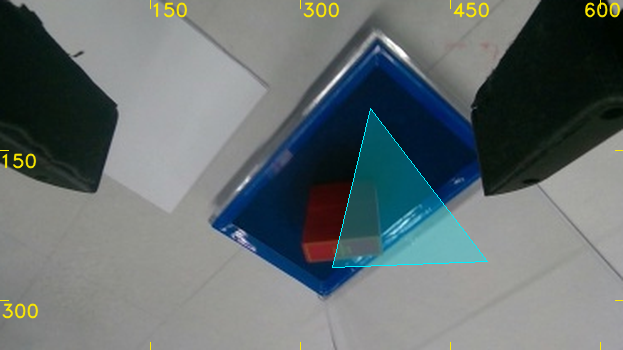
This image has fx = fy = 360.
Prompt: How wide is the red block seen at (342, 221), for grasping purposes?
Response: 33 mm

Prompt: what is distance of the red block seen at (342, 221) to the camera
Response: 159 mm

